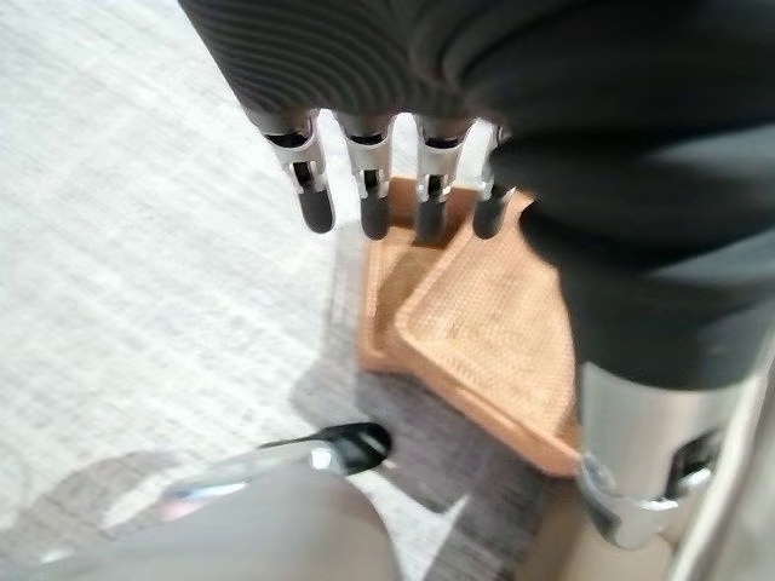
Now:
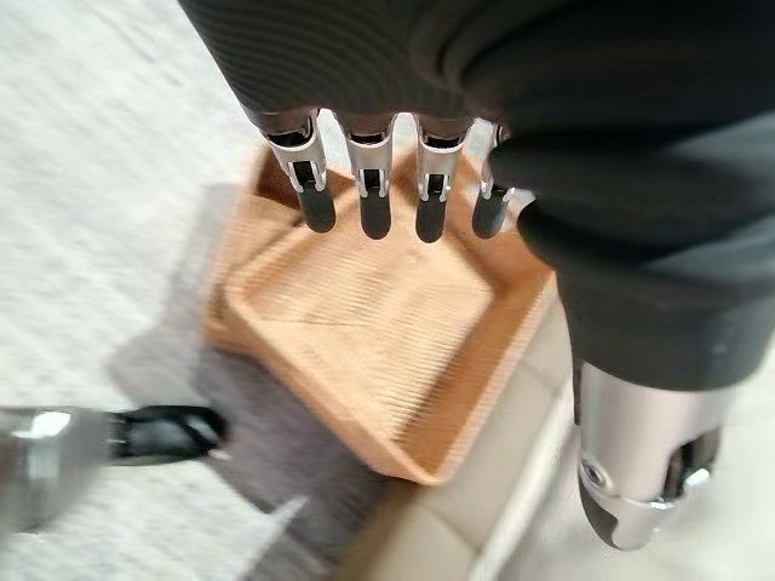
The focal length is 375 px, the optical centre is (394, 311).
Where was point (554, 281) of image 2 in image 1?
hidden
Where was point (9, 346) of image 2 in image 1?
[221, 391]
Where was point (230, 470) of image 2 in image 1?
[400, 476]
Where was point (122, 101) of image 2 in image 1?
[259, 173]
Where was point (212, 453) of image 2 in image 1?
[384, 462]
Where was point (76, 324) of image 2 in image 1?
[264, 366]
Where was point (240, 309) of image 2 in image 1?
[406, 337]
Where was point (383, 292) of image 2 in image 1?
[515, 295]
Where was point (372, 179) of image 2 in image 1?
on the gripper
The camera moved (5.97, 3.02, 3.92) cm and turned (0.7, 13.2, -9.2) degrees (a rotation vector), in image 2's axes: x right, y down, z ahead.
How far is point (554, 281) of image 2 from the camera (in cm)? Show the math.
Same point in image 1: hidden, so can't triangulate
Depth by eye ~ 52.2 cm
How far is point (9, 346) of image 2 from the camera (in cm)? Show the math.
Same point in image 1: (221, 391)
Lens distortion: small
With the camera's turn undone = (221, 391) rotated by (-0.7, -13.2, 9.2) degrees = (87, 368)
Disparity in x = 87 - 9 = 78 px
Pixels from centre = 87 - 394 = -307 px
Depth = (focal length * move right - pixels from centre * move ahead) / disparity = (375 * 5.97 - (-307) * 3.92) / 78 = (2238.75 - (-1203.44)) / 78 = 3442.19 / 78 = 44.1 cm
